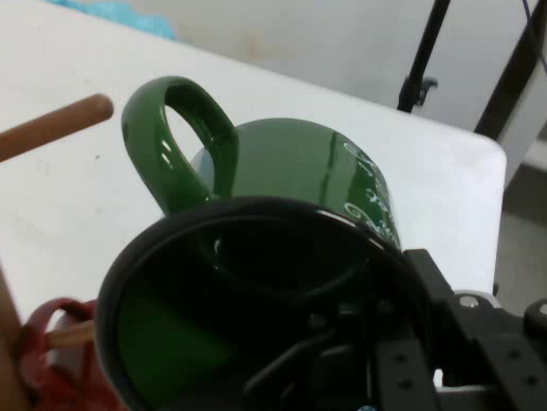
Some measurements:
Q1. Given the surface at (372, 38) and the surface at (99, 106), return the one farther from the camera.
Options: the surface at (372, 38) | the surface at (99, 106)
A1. the surface at (372, 38)

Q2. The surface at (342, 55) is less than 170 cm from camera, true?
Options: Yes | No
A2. Yes

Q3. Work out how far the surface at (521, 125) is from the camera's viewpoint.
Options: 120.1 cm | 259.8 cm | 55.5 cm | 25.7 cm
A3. 120.1 cm

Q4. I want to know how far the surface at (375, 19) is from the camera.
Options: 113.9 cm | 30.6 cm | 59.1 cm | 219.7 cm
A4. 113.9 cm

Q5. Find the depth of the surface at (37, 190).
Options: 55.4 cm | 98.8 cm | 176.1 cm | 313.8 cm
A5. 55.4 cm

